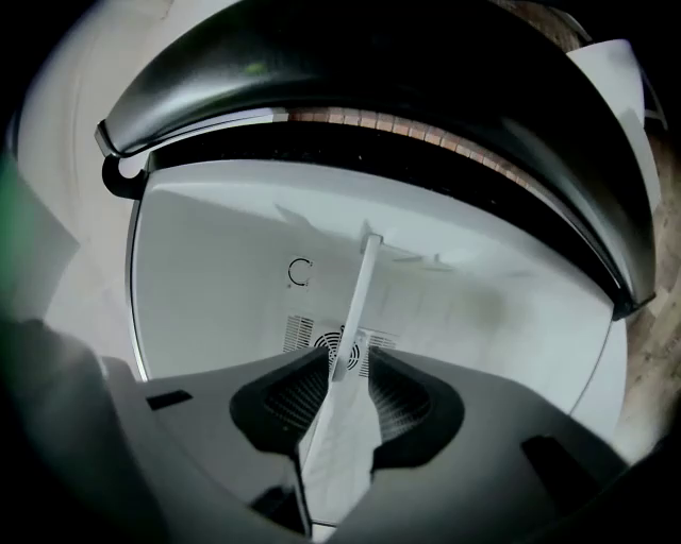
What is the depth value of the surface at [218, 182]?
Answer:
Around 6.1 cm.
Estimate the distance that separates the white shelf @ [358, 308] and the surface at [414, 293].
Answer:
Around 19.4 cm.
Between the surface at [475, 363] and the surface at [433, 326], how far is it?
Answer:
Around 11.7 cm.
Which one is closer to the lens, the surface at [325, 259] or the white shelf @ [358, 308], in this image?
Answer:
The white shelf @ [358, 308].
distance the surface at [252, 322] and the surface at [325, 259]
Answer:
Around 17.6 cm.
